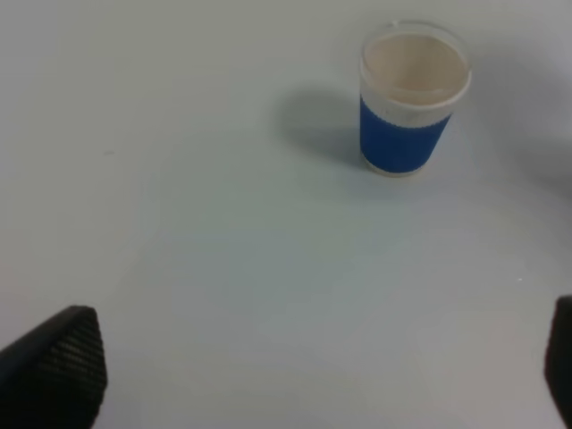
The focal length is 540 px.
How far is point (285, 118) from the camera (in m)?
0.445
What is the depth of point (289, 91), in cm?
46.1
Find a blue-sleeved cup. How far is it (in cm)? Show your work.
Pixel: (414, 67)
Edges: (416, 21), (416, 172)
Size in pixels = 172 - 21 = 151 px
True size ≈ 10.7 cm
Depth = focal length · true size / size in pixels = 540 · 10.7 / 151 = 38.3 cm
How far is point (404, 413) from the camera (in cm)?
32.2
